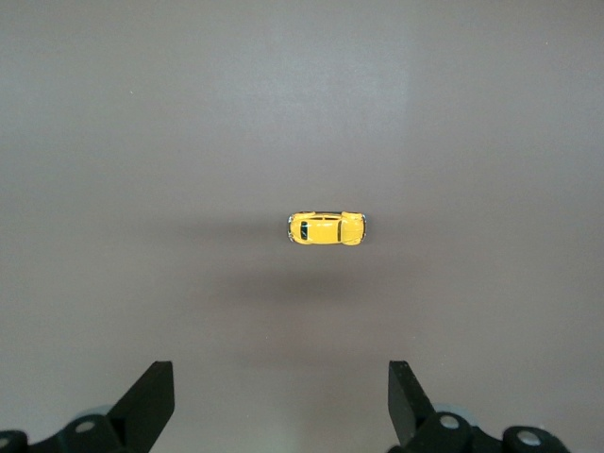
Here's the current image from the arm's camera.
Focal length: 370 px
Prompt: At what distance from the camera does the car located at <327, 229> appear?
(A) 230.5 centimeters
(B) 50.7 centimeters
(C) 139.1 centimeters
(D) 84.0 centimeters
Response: (B) 50.7 centimeters

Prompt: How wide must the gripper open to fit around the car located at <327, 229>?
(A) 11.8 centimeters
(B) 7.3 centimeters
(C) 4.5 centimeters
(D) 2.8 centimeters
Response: (C) 4.5 centimeters

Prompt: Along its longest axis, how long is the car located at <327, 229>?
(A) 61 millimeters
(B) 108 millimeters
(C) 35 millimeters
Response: (B) 108 millimeters

